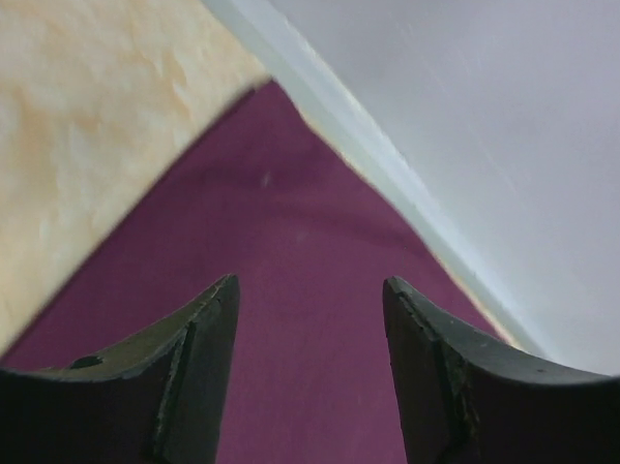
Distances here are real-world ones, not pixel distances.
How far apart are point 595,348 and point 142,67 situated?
1.946 feet

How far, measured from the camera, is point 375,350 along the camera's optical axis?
372mm

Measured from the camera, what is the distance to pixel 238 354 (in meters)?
0.296

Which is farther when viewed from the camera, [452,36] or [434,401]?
[452,36]

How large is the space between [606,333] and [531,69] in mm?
363

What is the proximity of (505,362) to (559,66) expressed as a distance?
10.32 inches

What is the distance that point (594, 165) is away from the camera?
30.5cm

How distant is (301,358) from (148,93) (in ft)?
0.750

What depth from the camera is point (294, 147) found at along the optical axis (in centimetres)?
34.0

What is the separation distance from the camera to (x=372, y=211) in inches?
15.11

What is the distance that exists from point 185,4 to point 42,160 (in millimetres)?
154

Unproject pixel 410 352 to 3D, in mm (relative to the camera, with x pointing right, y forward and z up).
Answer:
(27, 106, -32)

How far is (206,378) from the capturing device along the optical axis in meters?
0.103

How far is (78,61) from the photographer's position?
0.255m

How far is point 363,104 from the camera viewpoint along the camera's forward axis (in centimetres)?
37.2

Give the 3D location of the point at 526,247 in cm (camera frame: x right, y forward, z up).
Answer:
(22.7, 42.1, -1.6)

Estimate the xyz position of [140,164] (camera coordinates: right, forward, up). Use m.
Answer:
(-0.113, 0.268, 0.045)

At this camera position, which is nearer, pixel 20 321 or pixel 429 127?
pixel 20 321

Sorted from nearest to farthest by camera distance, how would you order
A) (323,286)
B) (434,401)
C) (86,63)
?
(434,401) → (86,63) → (323,286)

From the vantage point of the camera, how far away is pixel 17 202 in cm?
23.0

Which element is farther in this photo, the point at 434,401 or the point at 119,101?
the point at 119,101

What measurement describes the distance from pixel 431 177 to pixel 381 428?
0.245 meters

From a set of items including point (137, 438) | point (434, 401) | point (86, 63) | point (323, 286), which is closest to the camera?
point (137, 438)
